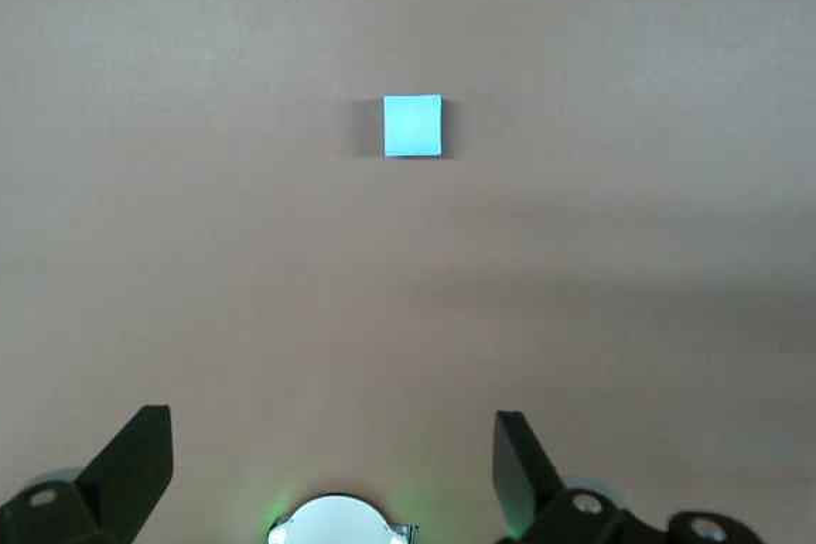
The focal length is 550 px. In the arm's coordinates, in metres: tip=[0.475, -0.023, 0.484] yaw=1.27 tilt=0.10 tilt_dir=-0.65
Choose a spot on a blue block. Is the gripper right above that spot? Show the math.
Blue block: pixel (412, 126)
Where the gripper would land: (373, 213)
Gap right in the image: about 0.043 m
Gap up in the image: about 0.099 m
Image right, in the arm's axes = (cos(yaw), sin(yaw)) = (cos(1.27), sin(1.27)) = (0.296, 0.955)
Image up, in the arm's axes = (-sin(yaw), cos(yaw)) = (-0.955, 0.296)
Move = gap right * image right + gap up * image up = 0.043 * (0.296, 0.955) + 0.099 * (-0.955, 0.296) = (-0.082, 0.070) m
Target = tip + move = (0.475, -0.023) + (-0.082, 0.070) = (0.393, 0.047) m
Length of the move = sqrt((-0.082)^2 + 0.070^2) = 0.108 m
Lined up (within 0.02 m)? 0.108 >= 0.02, so no
